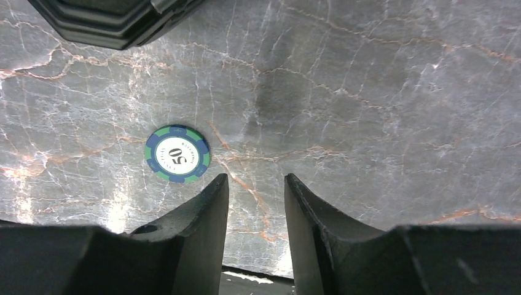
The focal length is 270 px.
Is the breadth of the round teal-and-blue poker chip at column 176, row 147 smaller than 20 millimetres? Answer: no
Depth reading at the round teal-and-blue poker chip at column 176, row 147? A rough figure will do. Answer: 163 millimetres, roughly.
